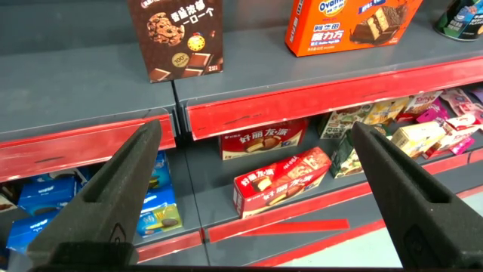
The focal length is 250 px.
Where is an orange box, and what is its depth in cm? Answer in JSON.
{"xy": [334, 26], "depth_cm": 30.4}
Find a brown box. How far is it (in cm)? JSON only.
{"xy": [178, 26], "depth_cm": 23.4}
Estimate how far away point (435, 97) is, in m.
0.71
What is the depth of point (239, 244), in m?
0.65
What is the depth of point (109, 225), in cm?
7.5
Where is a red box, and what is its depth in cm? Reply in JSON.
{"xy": [282, 180], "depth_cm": 55.9}
